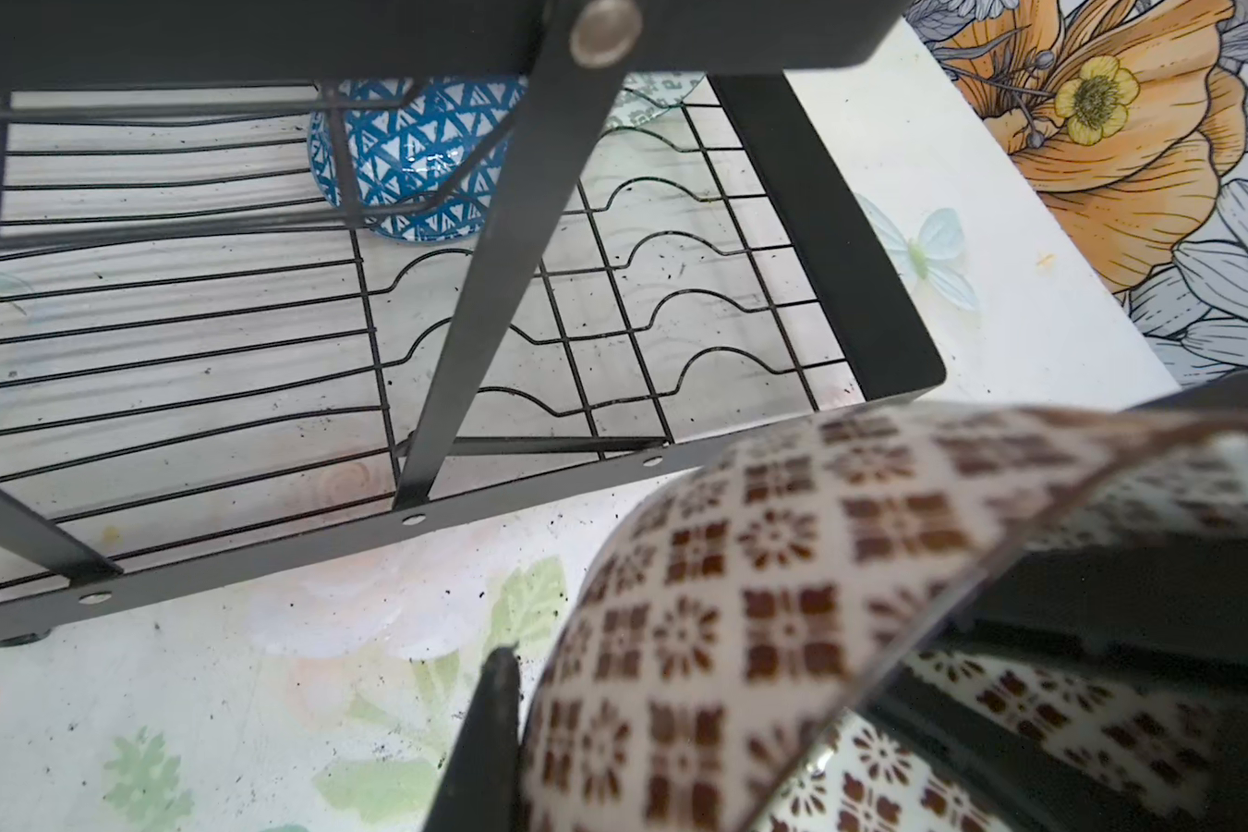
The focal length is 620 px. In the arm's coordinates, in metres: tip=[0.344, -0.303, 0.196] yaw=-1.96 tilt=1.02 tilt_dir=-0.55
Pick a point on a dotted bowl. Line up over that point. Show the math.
Dotted bowl: pixel (790, 642)
Going straight down, the gripper lands at: (547, 690)
Offset right in the picture ≈ 0.004 m
Offset up in the picture ≈ 0.001 m
Picture right, in the arm's axes = (cos(yaw), sin(yaw)) = (cos(-1.96), sin(-1.96)) = (-0.379, -0.925)
Picture up, in the arm's axes = (-sin(yaw), cos(yaw)) = (0.925, -0.379)
Move = offset right * picture right + offset up * picture up = 0.004 * (-0.379, -0.925) + 0.001 * (0.925, -0.379) = (-0.001, -0.004) m
Goal = tip + move = (0.344, -0.303) + (-0.001, -0.004) = (0.343, -0.307) m
Length of the move = sqrt((-0.001)^2 + (-0.004)^2) = 0.004 m
Lined up before moving (within 0.02 m)? 0.004 < 0.02, so yes
